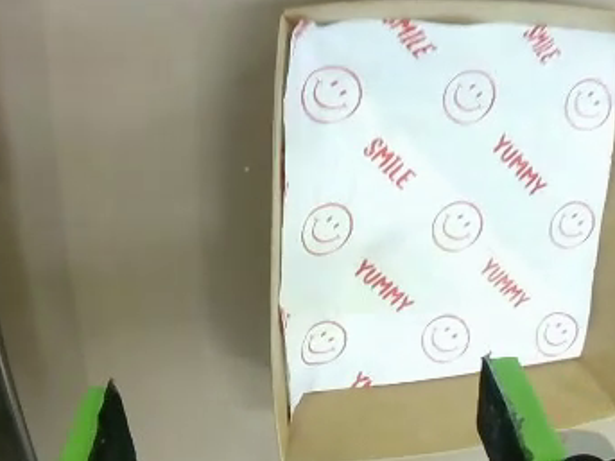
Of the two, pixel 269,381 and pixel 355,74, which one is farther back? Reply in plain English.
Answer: It would be pixel 269,381.
